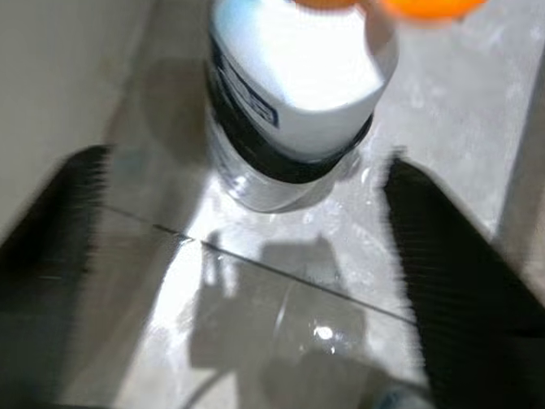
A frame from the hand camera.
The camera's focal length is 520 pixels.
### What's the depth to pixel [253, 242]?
398 millimeters

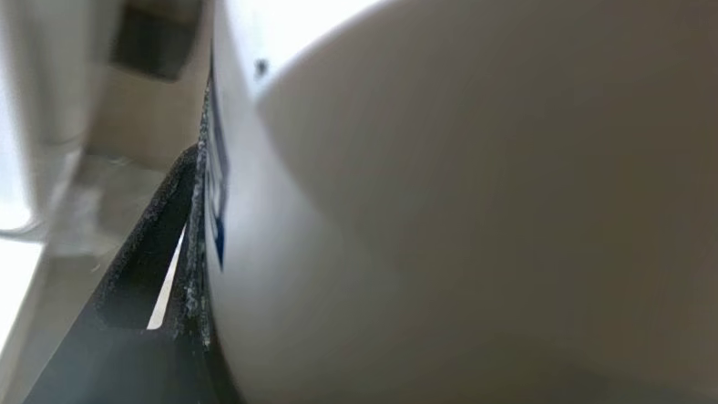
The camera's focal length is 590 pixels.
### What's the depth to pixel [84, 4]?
305 millimeters

